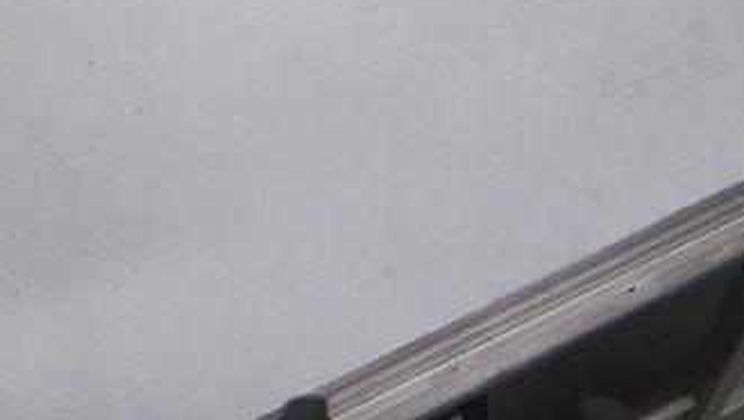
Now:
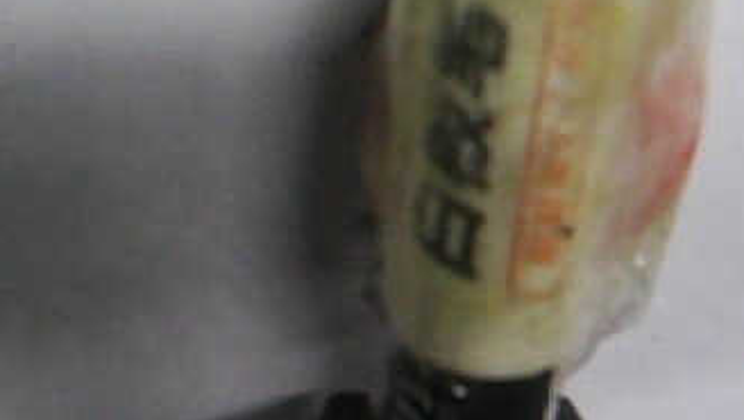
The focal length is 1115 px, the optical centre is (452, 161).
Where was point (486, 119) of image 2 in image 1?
out of view
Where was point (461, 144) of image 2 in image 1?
out of view
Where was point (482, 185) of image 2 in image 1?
out of view
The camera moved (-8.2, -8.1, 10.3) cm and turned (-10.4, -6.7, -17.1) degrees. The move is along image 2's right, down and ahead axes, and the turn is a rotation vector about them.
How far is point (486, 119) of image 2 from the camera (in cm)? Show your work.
Same point in image 1: out of view, so can't triangulate
Depth ≈ 7.5 cm
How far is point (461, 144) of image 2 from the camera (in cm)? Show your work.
Same point in image 1: out of view, so can't triangulate
Depth ≈ 7.6 cm
